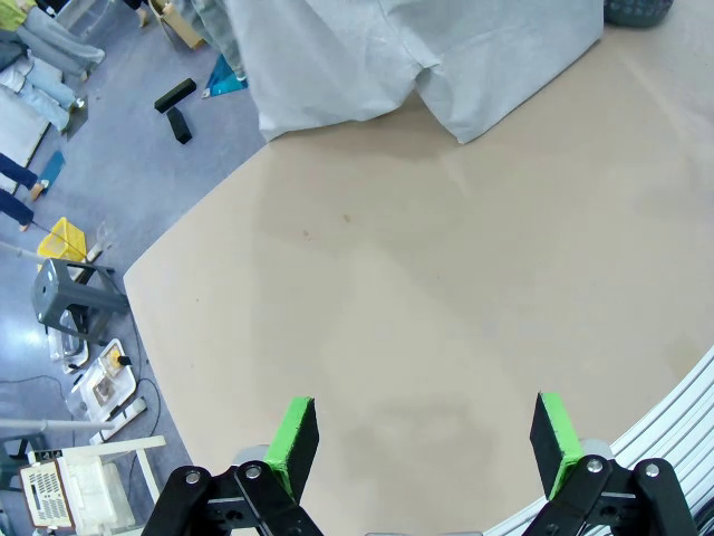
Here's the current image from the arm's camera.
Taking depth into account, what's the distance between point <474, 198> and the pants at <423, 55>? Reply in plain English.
The pants at <423, 55> lies at a distance from point <474, 198> of about 178 millimeters.

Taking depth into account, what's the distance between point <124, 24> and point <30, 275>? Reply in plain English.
Point <30, 275> lies at a distance from point <124, 24> of about 2276 millimeters.

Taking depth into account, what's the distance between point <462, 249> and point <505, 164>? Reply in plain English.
Point <505, 164> lies at a distance from point <462, 249> of about 121 millimeters.

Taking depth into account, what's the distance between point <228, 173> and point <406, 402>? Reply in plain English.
Point <406, 402> lies at a distance from point <228, 173> of about 1583 millimeters.

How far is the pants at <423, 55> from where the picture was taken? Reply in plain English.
The camera sees the pants at <423, 55> at a depth of 369 millimeters.

